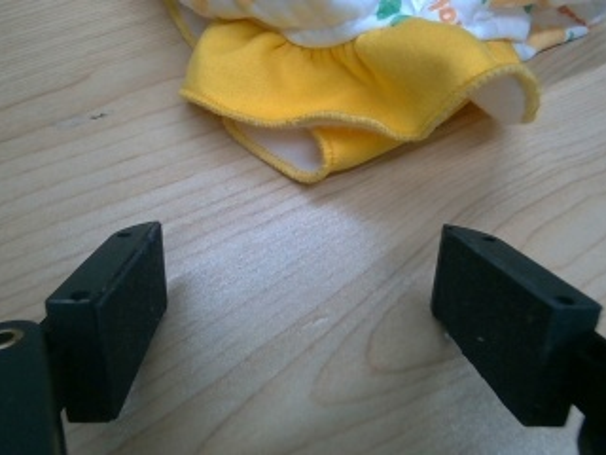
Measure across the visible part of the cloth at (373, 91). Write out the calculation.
True span ~ 9.4 cm
Opposite edges: (182, 91), (538, 91)
Apparent span = 538 - 182 = 356 px
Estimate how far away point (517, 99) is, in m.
0.103
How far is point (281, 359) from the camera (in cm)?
9.8
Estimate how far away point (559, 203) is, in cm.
12.0
